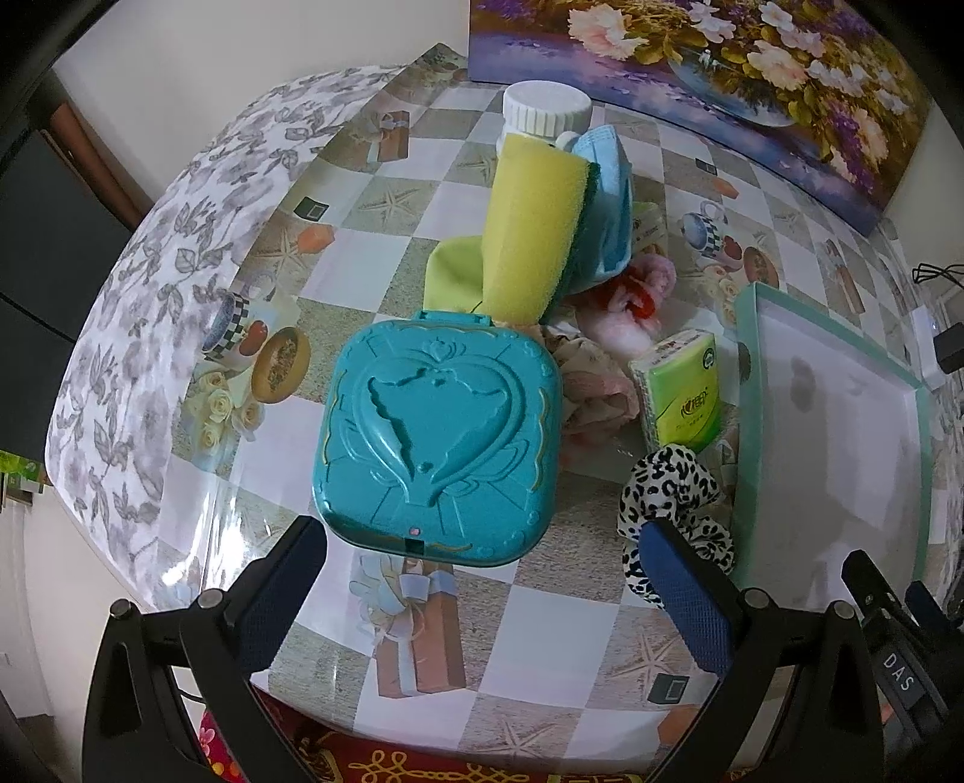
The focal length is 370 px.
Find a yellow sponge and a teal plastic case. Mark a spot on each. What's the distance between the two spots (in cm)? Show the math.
Yellow sponge: pixel (540, 183), depth ≈ 10.8 cm
Teal plastic case: pixel (437, 461), depth ≈ 11.0 cm
Difference across the image ≈ 9.9 cm
Depth difference = 11.0 - 10.8 = 0.2 cm
Distance = √(difference across the image² + depth difference²) = √(9.9² + 0.2²) = 9.9 cm
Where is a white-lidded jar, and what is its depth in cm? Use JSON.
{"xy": [537, 109], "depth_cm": 14.2}
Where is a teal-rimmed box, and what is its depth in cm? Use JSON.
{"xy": [748, 303], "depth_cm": 19.1}
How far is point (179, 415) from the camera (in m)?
0.211
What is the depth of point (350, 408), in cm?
11.8
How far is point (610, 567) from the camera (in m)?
0.180
